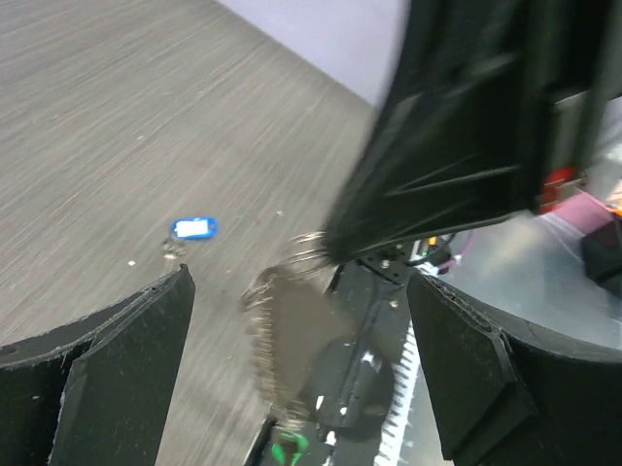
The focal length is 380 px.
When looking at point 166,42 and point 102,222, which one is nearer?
point 102,222

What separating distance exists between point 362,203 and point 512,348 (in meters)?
0.077

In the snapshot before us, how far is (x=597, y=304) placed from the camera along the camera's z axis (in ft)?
2.138

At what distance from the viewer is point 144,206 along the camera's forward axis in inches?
16.23

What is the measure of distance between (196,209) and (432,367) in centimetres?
36.5

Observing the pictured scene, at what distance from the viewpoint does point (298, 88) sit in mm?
648

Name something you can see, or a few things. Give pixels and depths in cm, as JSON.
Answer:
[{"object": "grey tabletop", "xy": [118, 116], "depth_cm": 46.3}]

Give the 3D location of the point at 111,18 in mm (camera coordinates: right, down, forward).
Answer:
(-295, -318, 555)

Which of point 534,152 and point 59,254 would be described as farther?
point 59,254

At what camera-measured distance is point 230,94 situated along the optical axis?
1.867ft

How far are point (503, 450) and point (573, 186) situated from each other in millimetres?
104

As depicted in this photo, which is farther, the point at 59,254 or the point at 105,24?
the point at 105,24

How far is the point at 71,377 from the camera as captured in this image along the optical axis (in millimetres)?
71

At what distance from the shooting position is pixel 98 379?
3.16 inches

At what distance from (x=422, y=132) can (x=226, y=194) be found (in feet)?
1.195

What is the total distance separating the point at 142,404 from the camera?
102 millimetres

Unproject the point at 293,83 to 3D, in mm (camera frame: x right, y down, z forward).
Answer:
(-30, -258, 650)

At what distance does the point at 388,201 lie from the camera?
0.468 ft
